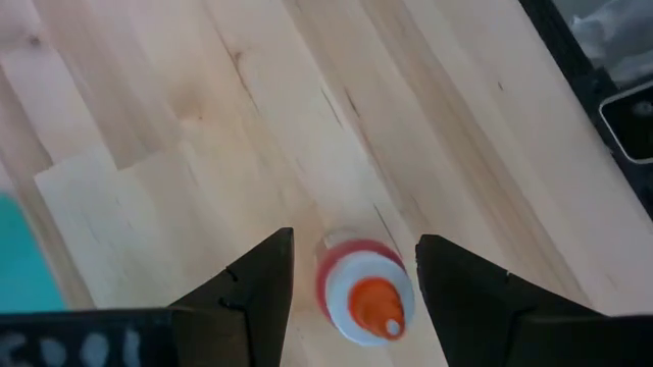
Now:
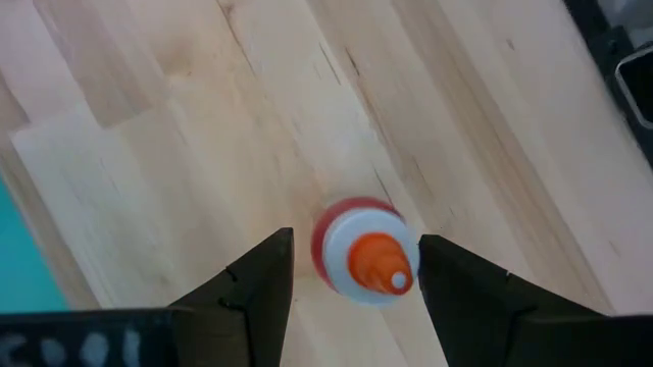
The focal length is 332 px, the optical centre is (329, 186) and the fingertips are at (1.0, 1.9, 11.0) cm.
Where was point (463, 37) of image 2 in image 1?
[455, 78]
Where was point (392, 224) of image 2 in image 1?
[391, 270]
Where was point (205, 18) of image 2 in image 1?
[215, 66]
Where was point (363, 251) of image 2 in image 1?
[363, 294]
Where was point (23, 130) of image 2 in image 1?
[46, 171]
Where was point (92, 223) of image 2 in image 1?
[107, 260]
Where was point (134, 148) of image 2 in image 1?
[147, 187]
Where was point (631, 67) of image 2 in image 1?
[613, 106]
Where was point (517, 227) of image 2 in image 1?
[513, 258]
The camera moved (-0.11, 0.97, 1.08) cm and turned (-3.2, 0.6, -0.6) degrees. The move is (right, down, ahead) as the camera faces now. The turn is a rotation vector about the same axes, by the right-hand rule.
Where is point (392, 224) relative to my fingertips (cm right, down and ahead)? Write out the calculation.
Match in image 1: (391, 270)
Lens distortion: small
Without the rotation = (391, 270) rotated by (3.2, -0.6, 0.6) degrees = (386, 251)
Parallax in y = 251 − 224 = 27 px
Pixels from centre = 251 − 186 = 65 px
Depth = (focal length × move down − pixels from centre × move ahead) / parallax = (332 × 0.97 − 65 × 1.08) / 27 = (322.04 − 70.2) / 27 = 251.84 / 27 = 9.3 cm
Right of the camera = (x − centre x) × depth / focal length = (392 − 329) × 9.3 / 332 = 1.8 cm
Down from the camera = (y − centre y) × depth / focal length = (224 − 186) × 9.3 / 332 = 1.1 cm
From the fingertips = (right, down, depth) − fingertips = (1.8, 1.1, 9.3) − (1.0, 1.9, 11.0) = (0.8, -0.8, -1.7) cm
Would closing now pinch that exact spot? maybe
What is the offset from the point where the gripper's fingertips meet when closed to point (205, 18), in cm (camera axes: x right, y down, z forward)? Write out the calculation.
Match in image 1: (215, 66)
Lens distortion: small
Without the rotation = (215, 66) rotated by (3.2, -0.6, 0.6) degrees = (210, 43)
Parallax in y = 43 − 18 = 25 px
Pixels from centre = 43 − 186 = -143 px
Depth = (focal length × move down − pixels from centre × move ahead) / parallax = (332 × 0.97 − (-143) × 1.08) / 25 = (322.04 − (-154.44)) / 25 = 476.48 / 25 = 19.1 cm
Right of the camera = (x − centre x) × depth / focal length = (205 − 329) × 19.1 / 332 = -7.1 cm
Down from the camera = (y − centre y) × depth / focal length = (18 − 186) × 19.1 / 332 = -9.7 cm
From the fingertips = (right, down, depth) − fingertips = (-7.1, -9.7, 19.1) − (1.0, 1.9, 11.0) = (-8.1, -11.6, 8.1) cm
Would closing now pinch that exact spot? no
